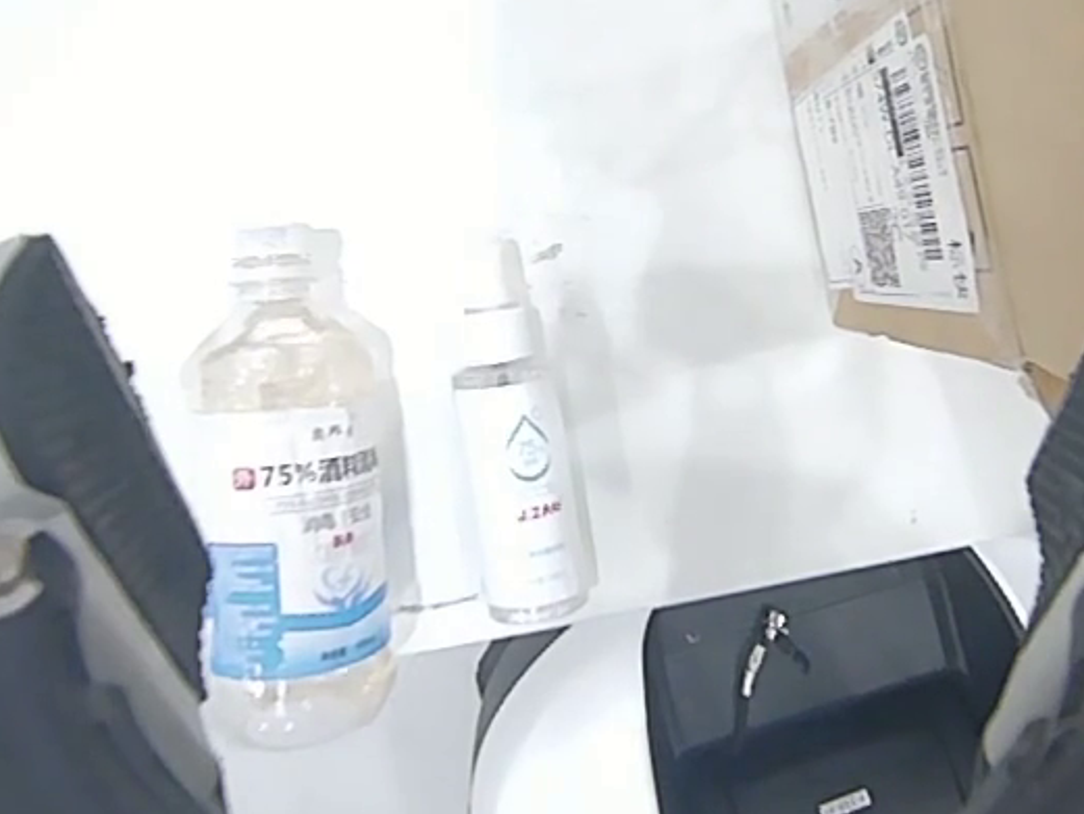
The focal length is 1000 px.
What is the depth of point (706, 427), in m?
0.403
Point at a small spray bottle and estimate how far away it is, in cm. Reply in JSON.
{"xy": [533, 531], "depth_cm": 36.1}
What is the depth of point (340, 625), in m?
0.337
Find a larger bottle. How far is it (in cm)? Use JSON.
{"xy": [284, 386], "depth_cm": 34.1}
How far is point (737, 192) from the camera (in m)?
0.403
